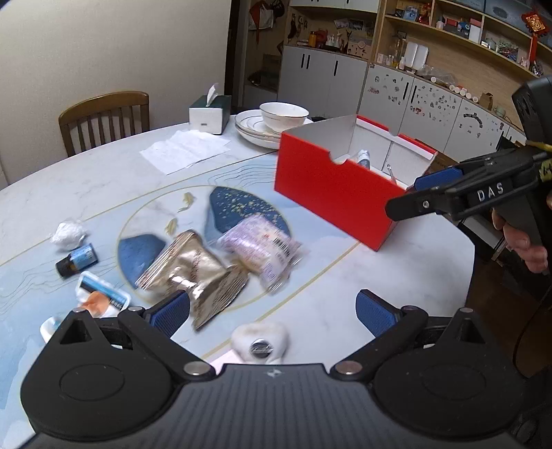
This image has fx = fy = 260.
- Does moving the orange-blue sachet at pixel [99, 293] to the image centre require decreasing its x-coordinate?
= no
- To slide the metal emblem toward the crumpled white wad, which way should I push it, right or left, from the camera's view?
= left
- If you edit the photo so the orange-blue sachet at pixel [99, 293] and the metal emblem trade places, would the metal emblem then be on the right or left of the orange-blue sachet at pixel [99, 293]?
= left
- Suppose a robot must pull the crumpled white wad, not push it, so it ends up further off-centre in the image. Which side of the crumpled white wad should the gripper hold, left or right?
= left
